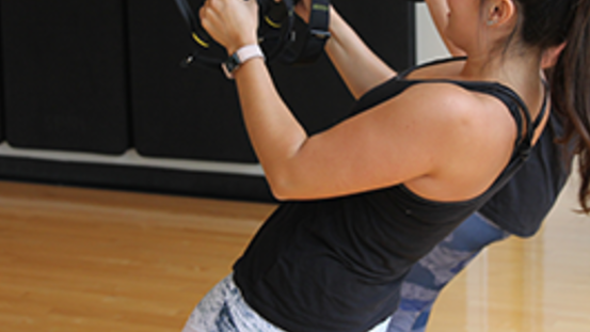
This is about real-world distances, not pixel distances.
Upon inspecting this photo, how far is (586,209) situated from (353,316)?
452 mm

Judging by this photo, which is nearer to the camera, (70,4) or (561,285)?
(561,285)

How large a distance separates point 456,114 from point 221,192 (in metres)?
3.66

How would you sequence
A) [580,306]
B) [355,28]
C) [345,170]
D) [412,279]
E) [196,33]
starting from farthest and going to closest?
[355,28], [580,306], [412,279], [196,33], [345,170]

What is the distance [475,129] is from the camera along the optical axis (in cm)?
154

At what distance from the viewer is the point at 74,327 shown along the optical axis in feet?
12.0

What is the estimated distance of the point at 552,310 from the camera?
3.68 meters

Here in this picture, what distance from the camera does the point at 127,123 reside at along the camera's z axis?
5206 millimetres

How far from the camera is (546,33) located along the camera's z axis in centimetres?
164

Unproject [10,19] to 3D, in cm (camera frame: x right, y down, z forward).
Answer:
(-135, -70, 530)

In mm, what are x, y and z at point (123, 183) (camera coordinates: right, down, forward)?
(-820, 80, 5343)

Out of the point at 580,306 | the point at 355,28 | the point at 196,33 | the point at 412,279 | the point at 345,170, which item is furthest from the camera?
the point at 355,28

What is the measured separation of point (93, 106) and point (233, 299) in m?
3.65

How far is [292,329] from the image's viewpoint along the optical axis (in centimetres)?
168

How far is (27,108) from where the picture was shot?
538cm

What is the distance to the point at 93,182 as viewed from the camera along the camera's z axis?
17.8 ft

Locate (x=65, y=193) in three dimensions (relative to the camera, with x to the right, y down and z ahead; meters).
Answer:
(-1.09, 0.13, 5.32)

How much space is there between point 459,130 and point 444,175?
0.07 meters

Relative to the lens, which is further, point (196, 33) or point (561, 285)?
point (561, 285)

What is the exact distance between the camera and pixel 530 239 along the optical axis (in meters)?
4.52

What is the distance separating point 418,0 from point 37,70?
10.7 feet

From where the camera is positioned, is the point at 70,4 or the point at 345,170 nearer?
the point at 345,170

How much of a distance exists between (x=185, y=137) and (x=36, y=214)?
735 mm
